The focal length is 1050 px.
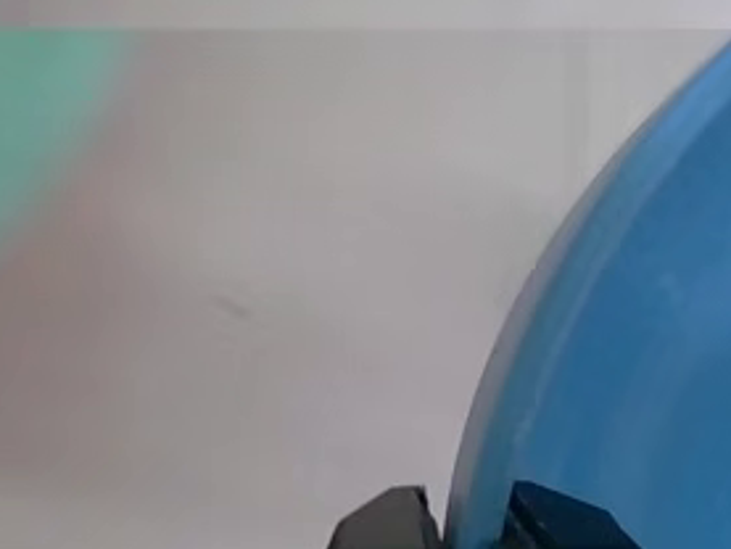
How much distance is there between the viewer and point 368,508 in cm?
8.1

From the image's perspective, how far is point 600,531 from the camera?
77mm

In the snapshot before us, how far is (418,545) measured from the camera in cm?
7.5

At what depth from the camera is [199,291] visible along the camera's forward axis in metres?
0.193

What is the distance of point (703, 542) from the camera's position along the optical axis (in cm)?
11.9

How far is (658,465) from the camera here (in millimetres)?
117

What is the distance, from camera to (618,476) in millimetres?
115

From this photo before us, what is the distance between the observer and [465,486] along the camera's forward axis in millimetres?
81
